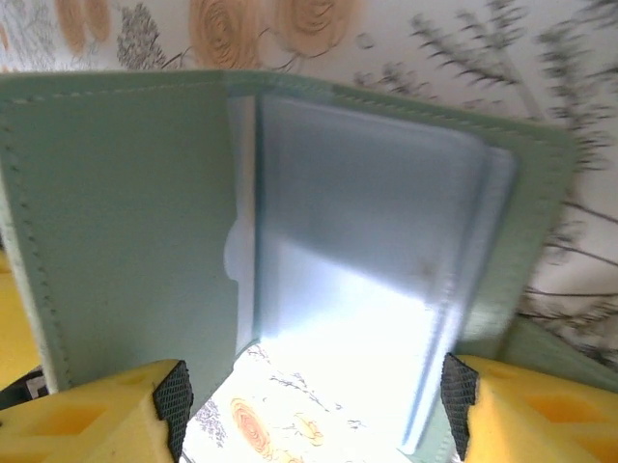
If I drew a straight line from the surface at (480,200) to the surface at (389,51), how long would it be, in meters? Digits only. 0.040
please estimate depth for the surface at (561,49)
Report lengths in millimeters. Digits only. 66
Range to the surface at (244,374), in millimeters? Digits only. 191
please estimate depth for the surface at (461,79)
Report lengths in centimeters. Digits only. 7.9
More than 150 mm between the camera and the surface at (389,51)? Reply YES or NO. NO
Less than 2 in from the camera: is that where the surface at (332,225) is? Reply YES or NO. NO
